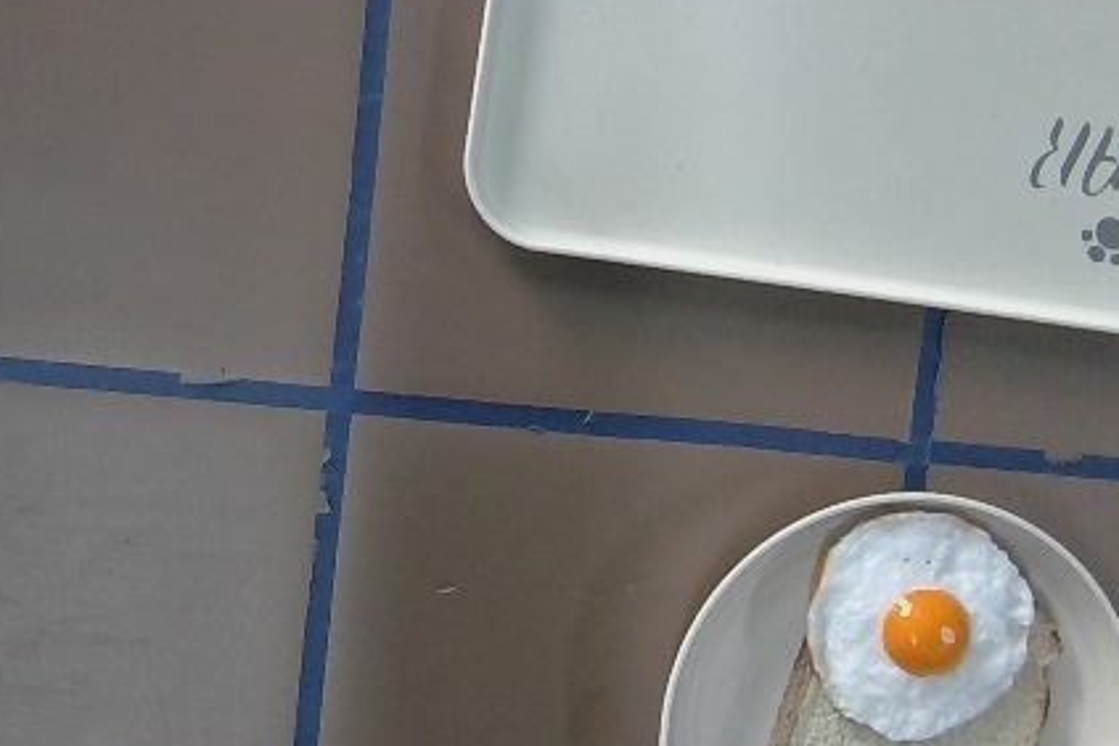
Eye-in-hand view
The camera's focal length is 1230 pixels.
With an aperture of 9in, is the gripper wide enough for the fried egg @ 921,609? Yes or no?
yes
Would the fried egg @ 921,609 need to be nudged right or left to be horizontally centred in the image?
left
